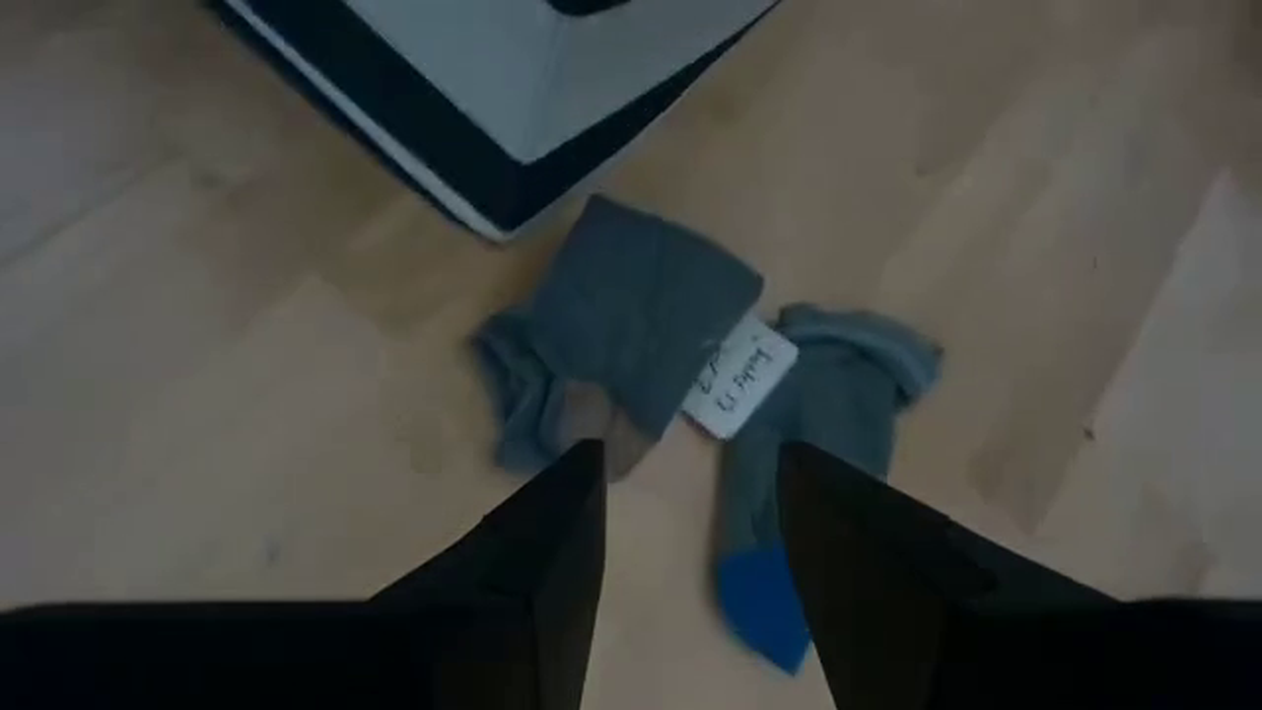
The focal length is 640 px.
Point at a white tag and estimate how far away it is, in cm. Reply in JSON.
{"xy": [740, 379], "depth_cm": 25.5}
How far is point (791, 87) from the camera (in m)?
0.314
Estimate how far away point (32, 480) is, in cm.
19.8
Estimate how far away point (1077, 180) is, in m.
0.350
